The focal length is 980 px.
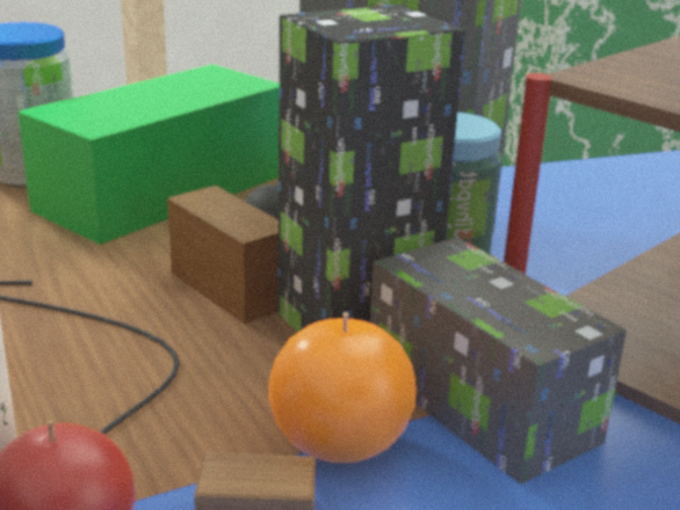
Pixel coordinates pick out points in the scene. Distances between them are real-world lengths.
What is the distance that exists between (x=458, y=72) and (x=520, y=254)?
118 mm

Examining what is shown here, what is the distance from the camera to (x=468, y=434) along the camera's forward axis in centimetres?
53.0

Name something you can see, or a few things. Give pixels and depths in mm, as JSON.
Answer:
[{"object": "box", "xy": [148, 148], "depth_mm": 749}, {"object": "jar", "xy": [15, 84], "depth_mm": 791}, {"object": "block", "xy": [225, 251], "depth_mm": 636}]

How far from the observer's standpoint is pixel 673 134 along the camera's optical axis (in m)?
1.99

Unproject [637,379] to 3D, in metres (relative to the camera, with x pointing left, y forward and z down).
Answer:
(-0.177, 0.582, 0.074)

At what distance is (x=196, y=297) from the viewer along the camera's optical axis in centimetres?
67.3

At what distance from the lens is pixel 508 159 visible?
204.7 centimetres

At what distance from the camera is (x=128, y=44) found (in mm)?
1961

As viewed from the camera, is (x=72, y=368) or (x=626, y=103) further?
(x=72, y=368)

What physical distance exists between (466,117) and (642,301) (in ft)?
0.57

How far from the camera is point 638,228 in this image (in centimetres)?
80.6

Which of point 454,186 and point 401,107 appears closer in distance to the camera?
point 401,107

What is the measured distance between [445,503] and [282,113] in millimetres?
249

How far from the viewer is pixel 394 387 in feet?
1.60

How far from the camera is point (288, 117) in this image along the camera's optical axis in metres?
0.59

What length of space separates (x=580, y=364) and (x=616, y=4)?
147.1 cm

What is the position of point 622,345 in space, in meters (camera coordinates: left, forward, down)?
(-0.147, 0.509, 0.047)
